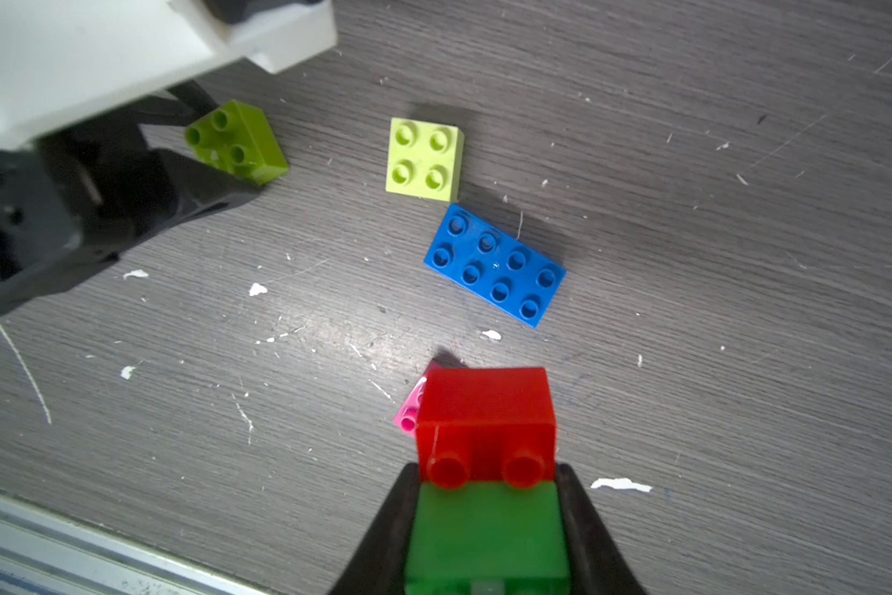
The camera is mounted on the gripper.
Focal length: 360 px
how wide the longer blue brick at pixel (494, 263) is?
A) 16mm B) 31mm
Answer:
B) 31mm
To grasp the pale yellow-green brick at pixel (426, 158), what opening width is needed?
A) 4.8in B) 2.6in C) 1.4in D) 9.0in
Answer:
C) 1.4in
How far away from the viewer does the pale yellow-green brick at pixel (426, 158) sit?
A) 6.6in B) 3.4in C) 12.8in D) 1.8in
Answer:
A) 6.6in
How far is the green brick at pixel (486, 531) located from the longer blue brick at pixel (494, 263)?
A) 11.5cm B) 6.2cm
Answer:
A) 11.5cm
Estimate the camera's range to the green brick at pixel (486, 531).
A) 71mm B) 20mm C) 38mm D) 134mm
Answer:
A) 71mm
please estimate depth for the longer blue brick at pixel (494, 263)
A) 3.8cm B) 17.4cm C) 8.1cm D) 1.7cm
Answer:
B) 17.4cm
